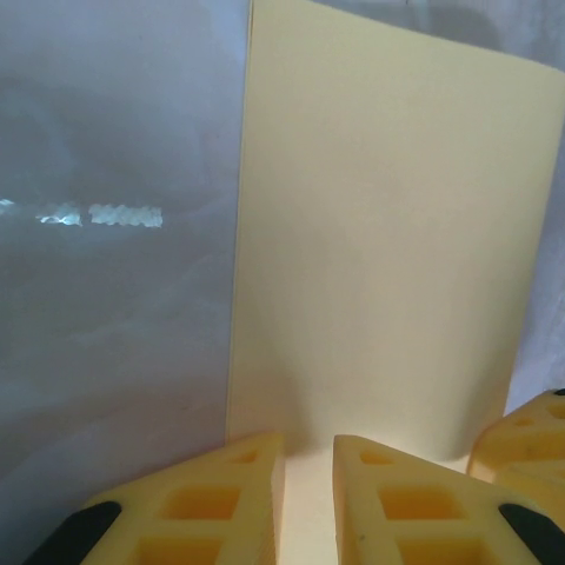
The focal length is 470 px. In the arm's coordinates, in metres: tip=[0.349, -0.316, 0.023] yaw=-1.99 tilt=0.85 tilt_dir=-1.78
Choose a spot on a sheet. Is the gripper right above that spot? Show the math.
Sheet: at (396, 259)
Spot straight below the gripper: (286, 442)
Gap right in the image ≈ 0.036 m
Gap up in the image ≈ 0.034 m
Image right, in the arm's axes = (cos(yaw), sin(yaw)) = (cos(-1.99), sin(-1.99)) = (-0.407, -0.913)
Image up, in the arm's axes = (-sin(yaw), cos(yaw)) = (0.913, -0.407)
Move = gap right × image right + gap up × image up = 0.036 × (-0.407, -0.913) + 0.034 × (0.913, -0.407) = (0.016, -0.047) m
Goal = tip + move = (0.349, -0.316) + (0.016, -0.047) = (0.365, -0.363) m
Distance to move = √(0.016² + (-0.047)²) = 0.050 m
Lined up (within 0.02 m)? 0.050 ≥ 0.02, so no
